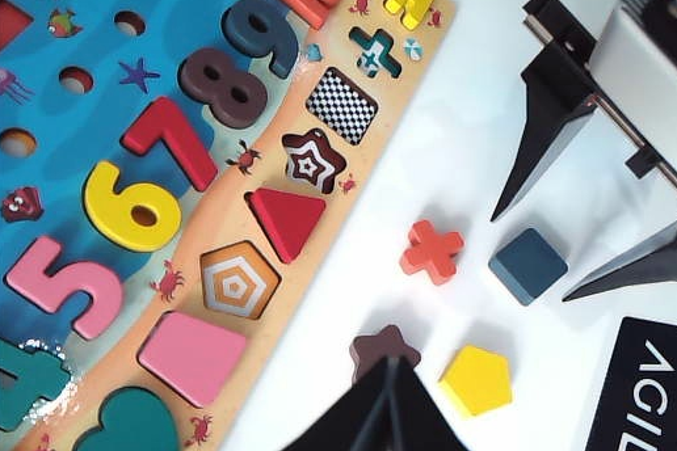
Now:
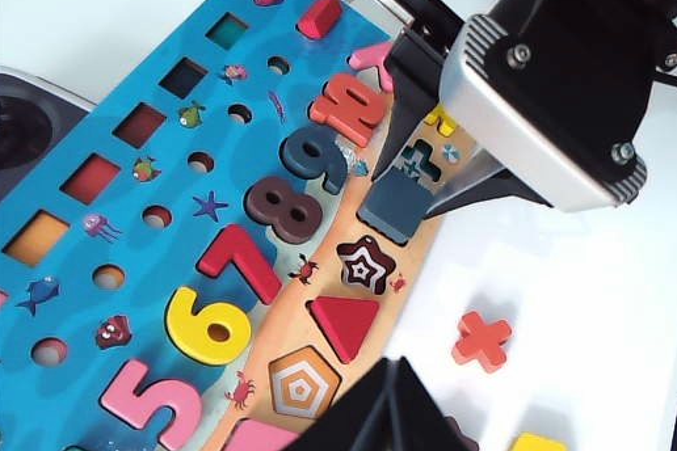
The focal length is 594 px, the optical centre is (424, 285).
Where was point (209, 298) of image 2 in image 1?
[134, 177]
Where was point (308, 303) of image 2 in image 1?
[248, 195]
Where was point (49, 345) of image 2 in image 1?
out of view
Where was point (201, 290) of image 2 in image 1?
[125, 167]
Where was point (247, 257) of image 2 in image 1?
[179, 137]
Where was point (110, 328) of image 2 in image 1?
[19, 200]
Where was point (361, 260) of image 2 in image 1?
[309, 155]
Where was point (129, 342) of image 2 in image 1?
[40, 218]
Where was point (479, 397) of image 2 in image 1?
[425, 309]
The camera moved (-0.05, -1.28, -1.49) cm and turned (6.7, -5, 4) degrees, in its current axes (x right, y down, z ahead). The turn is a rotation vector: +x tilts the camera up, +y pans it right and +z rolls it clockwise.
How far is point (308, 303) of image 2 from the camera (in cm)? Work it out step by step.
Same point in image 1: (248, 195)
Lens distortion: small
With the camera's turn undone = (248, 195) rotated by (-6.7, 5, -4) degrees = (301, 277)
Disparity in y = 277 − 303 = -26 px
Pixels from centre = 277 − 285 = -8 px
Depth = (focal length × move down − pixels from centre × move ahead) / disparity = (594 × (-1.28) − (-8) × (-1.49)) / (-26) = (-760.32 − 11.92) / (-26) = -772.24 / (-26) = 29.7 cm
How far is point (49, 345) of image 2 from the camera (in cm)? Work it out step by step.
Same point in image 1: out of view, so can't triangulate
Depth ≈ 24.2 cm
